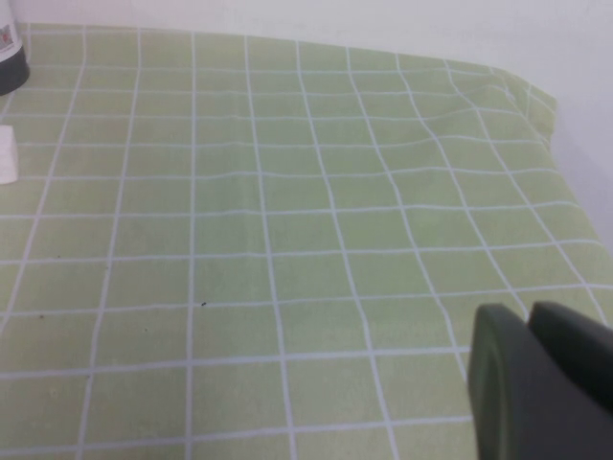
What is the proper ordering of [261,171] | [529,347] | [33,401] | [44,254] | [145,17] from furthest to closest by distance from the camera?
[145,17] > [261,171] > [44,254] > [33,401] > [529,347]

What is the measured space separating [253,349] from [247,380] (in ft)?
0.065

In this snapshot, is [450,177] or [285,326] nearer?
[285,326]

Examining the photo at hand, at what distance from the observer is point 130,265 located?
1.149 feet

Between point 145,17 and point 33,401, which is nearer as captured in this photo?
point 33,401

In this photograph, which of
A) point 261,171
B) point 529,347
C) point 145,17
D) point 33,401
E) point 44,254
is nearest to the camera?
point 529,347

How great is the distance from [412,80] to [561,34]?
0.480 ft

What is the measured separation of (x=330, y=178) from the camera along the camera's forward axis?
0.435 metres

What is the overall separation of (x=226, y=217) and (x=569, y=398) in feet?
1.067

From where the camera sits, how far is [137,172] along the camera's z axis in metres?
0.415

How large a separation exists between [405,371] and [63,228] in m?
0.227

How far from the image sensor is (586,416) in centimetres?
7.4

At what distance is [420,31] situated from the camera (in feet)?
1.806

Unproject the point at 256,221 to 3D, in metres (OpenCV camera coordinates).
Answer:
(-0.029, -0.010, 0.391)

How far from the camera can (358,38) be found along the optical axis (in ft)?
1.826

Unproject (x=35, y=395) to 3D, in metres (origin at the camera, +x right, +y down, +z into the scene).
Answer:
(-0.128, 0.077, 0.283)

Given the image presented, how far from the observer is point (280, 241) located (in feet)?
1.245

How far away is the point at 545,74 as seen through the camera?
1.883ft

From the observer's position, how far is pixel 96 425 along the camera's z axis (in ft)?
0.903

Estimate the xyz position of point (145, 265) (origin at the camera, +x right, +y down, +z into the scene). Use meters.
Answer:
(-0.093, 0.018, 0.351)

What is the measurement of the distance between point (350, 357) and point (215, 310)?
8.1cm

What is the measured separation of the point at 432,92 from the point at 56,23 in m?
0.357

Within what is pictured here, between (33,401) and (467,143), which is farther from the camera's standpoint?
(467,143)
